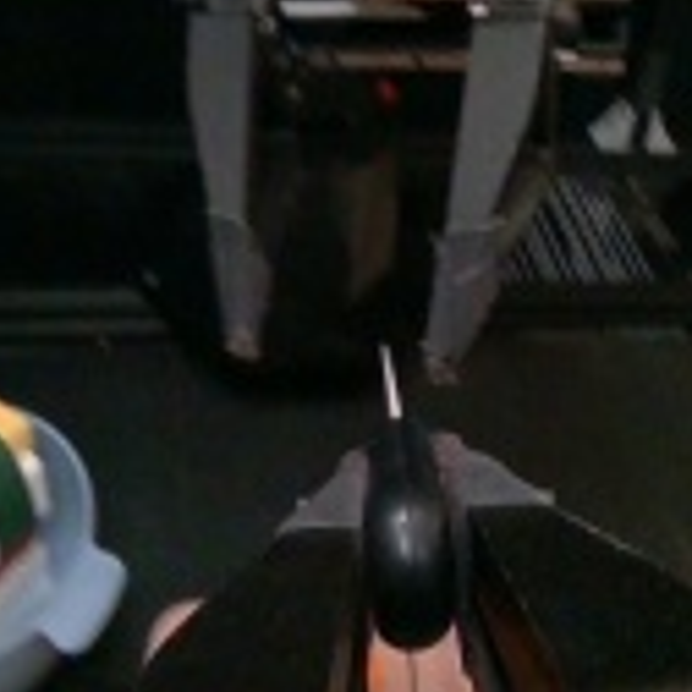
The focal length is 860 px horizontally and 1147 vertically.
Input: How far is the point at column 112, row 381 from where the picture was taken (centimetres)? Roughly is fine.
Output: Close to 49 centimetres.
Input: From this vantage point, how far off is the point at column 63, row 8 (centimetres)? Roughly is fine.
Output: The depth is 61 centimetres.
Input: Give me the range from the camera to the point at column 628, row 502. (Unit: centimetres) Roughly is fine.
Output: Roughly 48 centimetres.
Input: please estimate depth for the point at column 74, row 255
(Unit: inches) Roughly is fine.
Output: Approximately 22 inches.
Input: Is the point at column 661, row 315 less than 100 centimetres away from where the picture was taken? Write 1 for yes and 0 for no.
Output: 1
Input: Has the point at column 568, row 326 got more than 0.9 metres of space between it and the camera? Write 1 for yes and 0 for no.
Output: 0
